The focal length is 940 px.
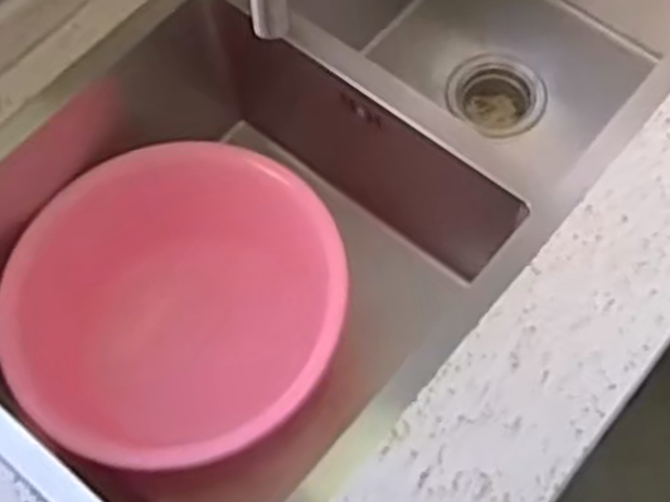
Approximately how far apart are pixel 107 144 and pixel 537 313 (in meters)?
0.491

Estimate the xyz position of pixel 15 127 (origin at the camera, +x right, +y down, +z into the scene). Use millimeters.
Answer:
(-276, -108, 849)

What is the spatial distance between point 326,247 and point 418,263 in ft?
0.465

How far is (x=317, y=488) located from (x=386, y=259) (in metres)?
0.332

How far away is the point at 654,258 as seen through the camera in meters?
0.729

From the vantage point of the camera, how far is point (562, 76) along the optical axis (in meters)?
1.117

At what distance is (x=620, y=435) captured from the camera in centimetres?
137.8

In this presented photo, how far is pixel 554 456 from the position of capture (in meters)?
0.670

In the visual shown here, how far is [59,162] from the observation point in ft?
3.008

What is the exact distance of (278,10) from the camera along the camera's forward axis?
1.869 feet

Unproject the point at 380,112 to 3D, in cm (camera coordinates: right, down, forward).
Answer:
(4.3, -12.5, 84.5)

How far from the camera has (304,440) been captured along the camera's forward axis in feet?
3.072

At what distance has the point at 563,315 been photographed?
2.342 ft

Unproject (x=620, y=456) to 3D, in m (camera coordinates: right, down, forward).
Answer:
(0.427, 0.306, 1.381)

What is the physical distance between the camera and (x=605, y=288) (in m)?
0.722
